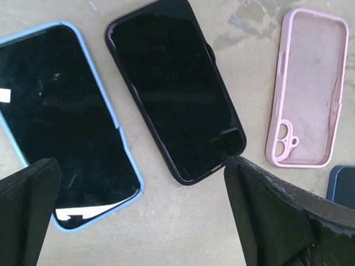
(1) Which of the light blue case near [57, 125] or the empty pink case near [309, 88] is the shorter distance from the camera?
1. the light blue case
2. the empty pink case
Solution: 1.
(2) What would a ruler say the empty pink case near [309, 88] is, lengthwise?
1. 15 centimeters
2. 9 centimeters
Solution: 1.
